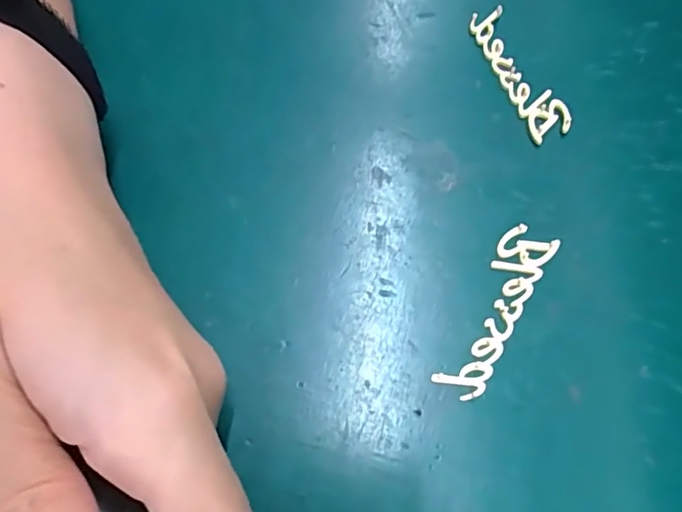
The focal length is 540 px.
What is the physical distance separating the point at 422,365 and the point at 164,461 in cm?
9.0

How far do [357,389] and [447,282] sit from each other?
48mm

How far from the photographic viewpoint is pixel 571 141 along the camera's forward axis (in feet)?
0.68

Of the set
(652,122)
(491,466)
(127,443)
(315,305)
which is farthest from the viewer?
(652,122)

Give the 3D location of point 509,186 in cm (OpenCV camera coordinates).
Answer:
(6.3, -2.6, 20.0)

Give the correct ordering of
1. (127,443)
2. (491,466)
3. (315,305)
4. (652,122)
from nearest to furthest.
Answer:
(127,443), (491,466), (315,305), (652,122)

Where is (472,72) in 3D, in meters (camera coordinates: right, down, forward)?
(0.054, -0.075, 0.222)

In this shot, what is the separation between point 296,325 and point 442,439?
0.06 m

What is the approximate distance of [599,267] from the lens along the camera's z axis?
18.7 centimetres

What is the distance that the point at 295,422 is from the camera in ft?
0.55

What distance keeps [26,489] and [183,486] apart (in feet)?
0.09

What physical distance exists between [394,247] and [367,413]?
0.190ft

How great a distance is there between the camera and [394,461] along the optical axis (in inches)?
6.37

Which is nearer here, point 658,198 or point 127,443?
point 127,443

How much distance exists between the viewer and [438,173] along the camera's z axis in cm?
20.0

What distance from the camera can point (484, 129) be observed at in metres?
0.21

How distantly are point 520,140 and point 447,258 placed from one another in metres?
0.06

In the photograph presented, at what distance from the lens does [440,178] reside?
7.85 inches

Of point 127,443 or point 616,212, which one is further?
point 616,212

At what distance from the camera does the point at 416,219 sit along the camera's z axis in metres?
0.19

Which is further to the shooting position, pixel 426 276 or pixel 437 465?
pixel 426 276

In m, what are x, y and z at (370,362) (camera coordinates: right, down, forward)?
(0.010, 0.035, 0.174)

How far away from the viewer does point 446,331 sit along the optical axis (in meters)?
0.18
